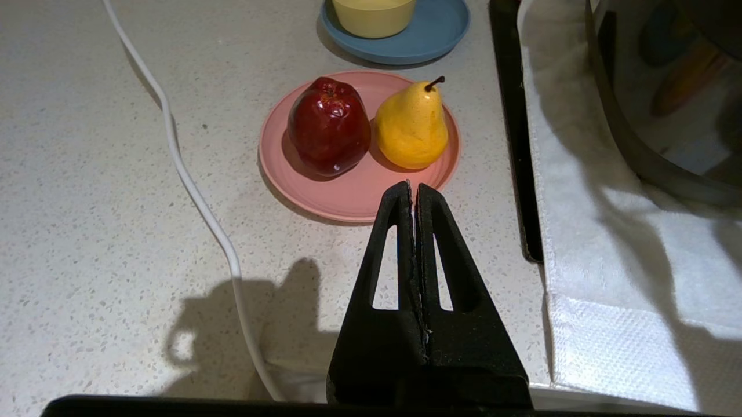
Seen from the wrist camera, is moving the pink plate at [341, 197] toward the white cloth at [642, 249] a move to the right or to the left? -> right
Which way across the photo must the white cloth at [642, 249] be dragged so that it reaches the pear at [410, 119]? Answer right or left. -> left
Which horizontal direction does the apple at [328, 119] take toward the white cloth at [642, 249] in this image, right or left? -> right
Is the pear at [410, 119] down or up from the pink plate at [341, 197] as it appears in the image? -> up
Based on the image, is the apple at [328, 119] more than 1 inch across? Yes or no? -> Yes
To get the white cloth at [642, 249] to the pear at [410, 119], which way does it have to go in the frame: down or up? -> up
